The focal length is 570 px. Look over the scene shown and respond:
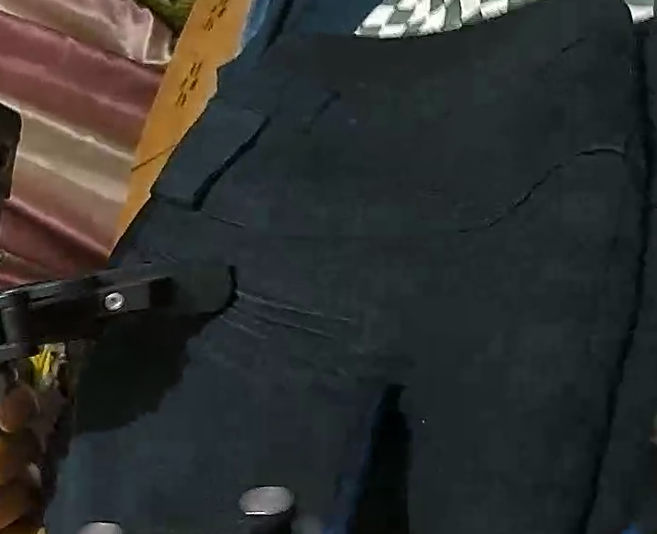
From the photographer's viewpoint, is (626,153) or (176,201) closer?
(626,153)

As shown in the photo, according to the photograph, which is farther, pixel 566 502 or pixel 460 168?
pixel 460 168

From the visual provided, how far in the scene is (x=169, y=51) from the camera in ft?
5.578

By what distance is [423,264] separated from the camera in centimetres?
13.9

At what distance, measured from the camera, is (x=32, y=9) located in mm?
1561

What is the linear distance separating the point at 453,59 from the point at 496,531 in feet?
0.445

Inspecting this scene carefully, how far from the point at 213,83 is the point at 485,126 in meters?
0.628

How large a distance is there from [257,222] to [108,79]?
171.8 cm

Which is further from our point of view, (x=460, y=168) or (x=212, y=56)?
(x=212, y=56)

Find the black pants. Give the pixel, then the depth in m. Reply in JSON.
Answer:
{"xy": [453, 237], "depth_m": 0.137}

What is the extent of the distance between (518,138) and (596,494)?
8.8 cm

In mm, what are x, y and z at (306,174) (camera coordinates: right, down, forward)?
(-7, -29, 179)

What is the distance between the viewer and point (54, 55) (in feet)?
5.158

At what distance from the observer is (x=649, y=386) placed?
0.094 metres

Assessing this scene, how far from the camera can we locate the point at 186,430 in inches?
6.10

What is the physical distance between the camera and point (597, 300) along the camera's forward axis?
10.2 centimetres

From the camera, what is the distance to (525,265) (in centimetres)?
11.8

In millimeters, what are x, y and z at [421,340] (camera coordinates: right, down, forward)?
(21, 17, 130)
